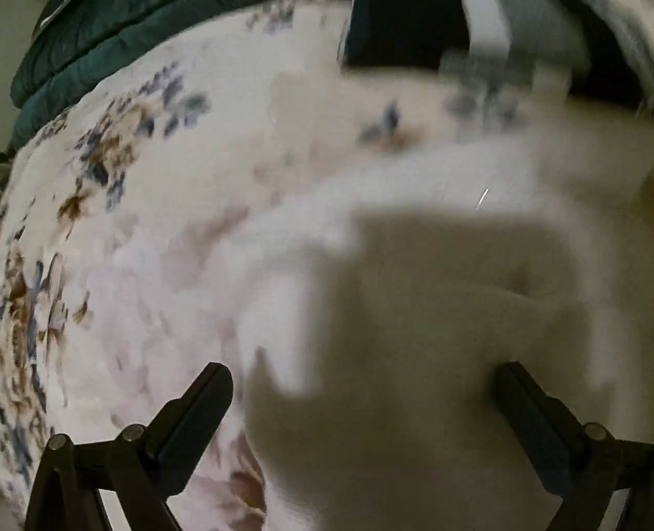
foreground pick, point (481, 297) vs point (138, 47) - point (481, 297)
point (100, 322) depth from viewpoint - 18.7 cm
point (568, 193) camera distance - 12.7 cm
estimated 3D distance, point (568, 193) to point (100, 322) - 30.9 cm
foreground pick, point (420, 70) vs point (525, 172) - point (525, 172)
